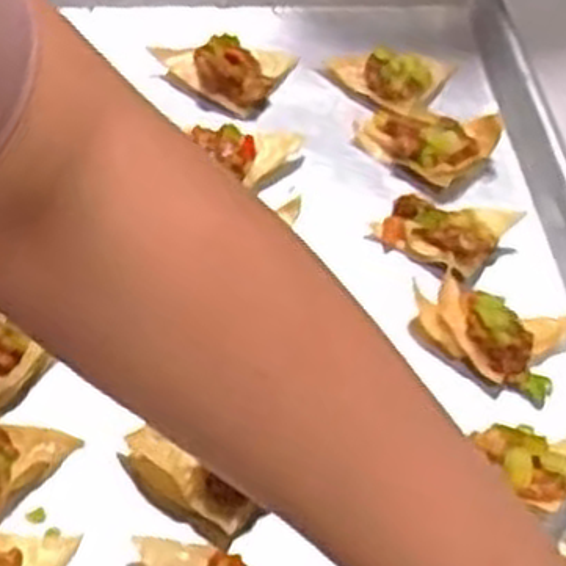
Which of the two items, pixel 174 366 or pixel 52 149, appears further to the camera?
pixel 174 366

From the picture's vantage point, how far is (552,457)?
51.1 cm

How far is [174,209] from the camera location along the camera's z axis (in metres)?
0.295

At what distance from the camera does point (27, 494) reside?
48.8 centimetres

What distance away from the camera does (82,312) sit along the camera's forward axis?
0.306 metres

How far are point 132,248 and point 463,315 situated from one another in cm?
28.8

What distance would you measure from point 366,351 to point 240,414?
4.0 cm

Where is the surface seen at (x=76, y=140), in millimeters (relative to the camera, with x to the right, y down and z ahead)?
(-53, -36, 285)

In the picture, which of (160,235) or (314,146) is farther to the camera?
(314,146)

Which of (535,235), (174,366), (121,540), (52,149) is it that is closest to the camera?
(52,149)

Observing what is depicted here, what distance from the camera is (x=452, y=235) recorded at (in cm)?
59.2

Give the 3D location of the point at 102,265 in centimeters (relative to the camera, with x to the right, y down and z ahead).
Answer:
(-4.8, -0.4, 29.7)

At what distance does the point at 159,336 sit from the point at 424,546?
0.093m

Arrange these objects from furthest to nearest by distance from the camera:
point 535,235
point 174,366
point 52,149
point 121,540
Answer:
1. point 535,235
2. point 121,540
3. point 174,366
4. point 52,149

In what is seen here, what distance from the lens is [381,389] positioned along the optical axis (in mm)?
324

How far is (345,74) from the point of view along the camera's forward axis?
0.674 m

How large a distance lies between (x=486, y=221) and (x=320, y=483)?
1.016ft

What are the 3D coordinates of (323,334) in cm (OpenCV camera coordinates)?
(1.1, 1.4, 31.7)

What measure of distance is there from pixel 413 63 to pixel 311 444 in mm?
392

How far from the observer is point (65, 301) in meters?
0.305

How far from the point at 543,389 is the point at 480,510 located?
9.08 inches

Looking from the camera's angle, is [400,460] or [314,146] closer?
[400,460]

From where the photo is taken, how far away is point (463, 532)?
1.090ft
